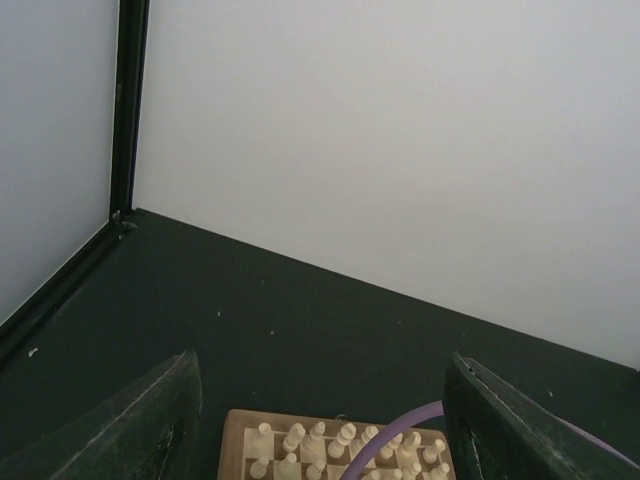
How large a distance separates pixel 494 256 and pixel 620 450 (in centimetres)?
37.3

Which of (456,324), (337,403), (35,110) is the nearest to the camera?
(35,110)

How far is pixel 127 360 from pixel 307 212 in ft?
1.265

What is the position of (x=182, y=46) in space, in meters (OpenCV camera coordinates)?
(-0.211, -0.299, 0.591)

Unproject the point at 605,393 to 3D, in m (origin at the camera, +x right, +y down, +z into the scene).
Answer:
(0.553, 0.293, 0.754)

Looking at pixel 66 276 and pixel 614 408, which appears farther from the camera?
pixel 614 408

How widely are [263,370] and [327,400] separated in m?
0.096

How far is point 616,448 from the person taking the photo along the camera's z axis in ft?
2.114

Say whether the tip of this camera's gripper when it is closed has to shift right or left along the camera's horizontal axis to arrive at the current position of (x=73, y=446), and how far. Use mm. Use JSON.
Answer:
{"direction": "left", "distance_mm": 35}

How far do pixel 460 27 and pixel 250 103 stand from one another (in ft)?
1.088

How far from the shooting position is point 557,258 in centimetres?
74.7

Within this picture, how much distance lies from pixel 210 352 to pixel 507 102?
574mm

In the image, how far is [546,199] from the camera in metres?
0.683

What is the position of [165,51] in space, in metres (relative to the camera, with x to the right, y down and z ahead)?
(-0.239, -0.295, 0.598)

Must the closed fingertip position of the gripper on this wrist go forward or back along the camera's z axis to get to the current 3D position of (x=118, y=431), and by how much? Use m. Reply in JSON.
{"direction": "back", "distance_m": 0.036}

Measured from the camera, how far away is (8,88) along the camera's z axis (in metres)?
0.398

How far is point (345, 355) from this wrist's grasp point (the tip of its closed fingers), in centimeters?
53.3

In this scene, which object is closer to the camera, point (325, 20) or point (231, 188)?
point (325, 20)

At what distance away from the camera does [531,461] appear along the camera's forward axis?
2.23 inches

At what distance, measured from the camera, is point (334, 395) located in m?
0.542

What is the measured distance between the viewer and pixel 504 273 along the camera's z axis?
774 millimetres

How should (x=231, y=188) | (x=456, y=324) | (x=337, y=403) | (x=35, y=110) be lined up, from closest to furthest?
1. (x=35, y=110)
2. (x=337, y=403)
3. (x=231, y=188)
4. (x=456, y=324)

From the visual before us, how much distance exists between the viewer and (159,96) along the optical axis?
2.084ft

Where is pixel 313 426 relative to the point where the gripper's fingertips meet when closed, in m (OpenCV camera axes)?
(-0.010, 0.188, 0.373)

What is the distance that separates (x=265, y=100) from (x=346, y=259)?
0.334 metres

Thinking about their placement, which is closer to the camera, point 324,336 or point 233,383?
point 233,383

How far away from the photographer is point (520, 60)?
0.567m
